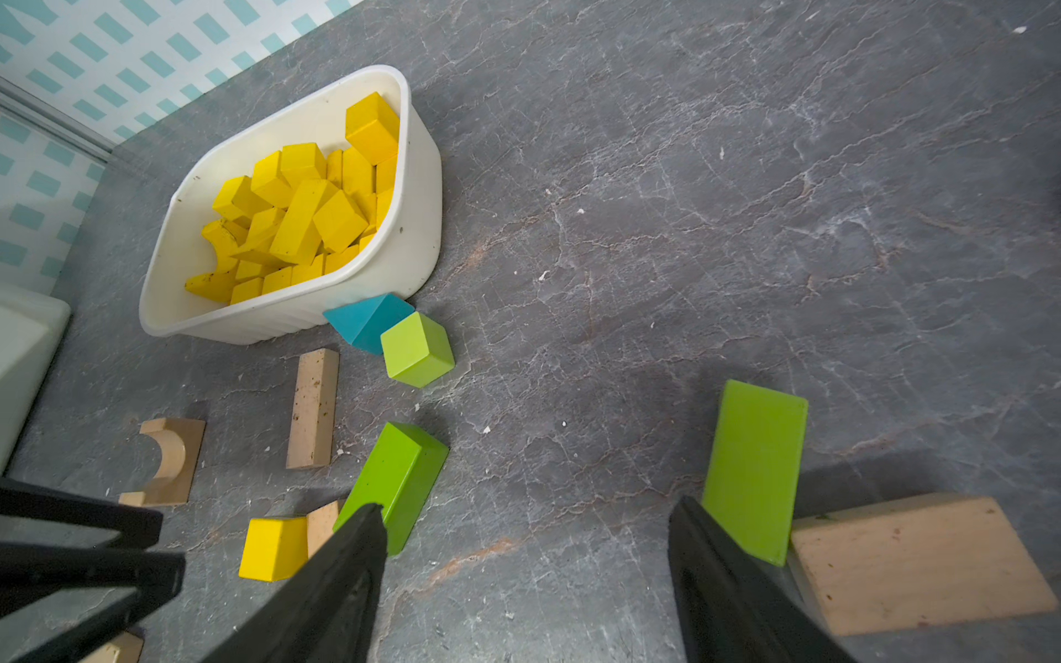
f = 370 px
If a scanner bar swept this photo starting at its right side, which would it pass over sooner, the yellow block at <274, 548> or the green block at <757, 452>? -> the green block
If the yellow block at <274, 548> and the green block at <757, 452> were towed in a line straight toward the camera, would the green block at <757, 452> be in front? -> yes
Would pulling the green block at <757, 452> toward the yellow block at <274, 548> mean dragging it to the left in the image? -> yes
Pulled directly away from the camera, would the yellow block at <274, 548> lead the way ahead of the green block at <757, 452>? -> yes
